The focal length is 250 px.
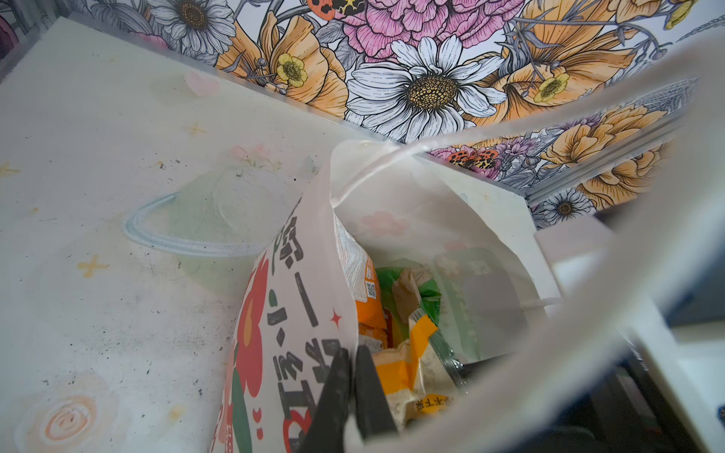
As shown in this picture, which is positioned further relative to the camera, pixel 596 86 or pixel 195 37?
pixel 596 86

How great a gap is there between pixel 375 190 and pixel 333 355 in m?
0.108

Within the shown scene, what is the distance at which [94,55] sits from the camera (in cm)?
37.0

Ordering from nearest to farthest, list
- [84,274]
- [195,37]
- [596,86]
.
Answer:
[84,274]
[195,37]
[596,86]

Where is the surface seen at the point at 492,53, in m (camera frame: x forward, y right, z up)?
(0.475, 0.260, 0.288)

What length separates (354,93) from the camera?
539mm

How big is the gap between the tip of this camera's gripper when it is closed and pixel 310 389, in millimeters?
23

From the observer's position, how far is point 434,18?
16.73 inches

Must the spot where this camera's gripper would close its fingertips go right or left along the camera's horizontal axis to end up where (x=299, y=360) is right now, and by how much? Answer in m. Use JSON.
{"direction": "left", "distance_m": 0.023}

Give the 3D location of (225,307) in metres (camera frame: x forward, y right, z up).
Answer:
(0.317, -0.159, -0.104)

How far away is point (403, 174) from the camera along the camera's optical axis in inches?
6.38

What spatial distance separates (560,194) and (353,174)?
931mm

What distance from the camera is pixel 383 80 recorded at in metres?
0.516

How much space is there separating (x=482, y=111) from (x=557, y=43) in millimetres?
159

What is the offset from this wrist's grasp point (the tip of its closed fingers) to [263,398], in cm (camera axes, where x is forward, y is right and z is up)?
(3.6, -4.5, -3.5)

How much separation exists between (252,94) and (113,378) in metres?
0.429

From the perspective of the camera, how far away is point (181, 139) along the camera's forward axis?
37.9cm

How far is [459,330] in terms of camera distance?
0.763ft

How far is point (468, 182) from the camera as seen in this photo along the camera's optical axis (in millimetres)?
705

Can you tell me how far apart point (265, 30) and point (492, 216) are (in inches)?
25.85

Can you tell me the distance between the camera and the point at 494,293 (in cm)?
21.5

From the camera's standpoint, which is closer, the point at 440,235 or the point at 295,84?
the point at 440,235

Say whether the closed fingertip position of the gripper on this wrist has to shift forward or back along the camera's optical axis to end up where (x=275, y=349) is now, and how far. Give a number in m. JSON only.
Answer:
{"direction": "forward", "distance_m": 0.032}

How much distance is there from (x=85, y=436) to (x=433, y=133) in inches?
28.19

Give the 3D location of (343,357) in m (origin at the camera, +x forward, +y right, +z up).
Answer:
(0.084, -0.003, -0.043)

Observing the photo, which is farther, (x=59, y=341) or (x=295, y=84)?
(x=295, y=84)

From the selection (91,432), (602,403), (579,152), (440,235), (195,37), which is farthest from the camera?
(579,152)
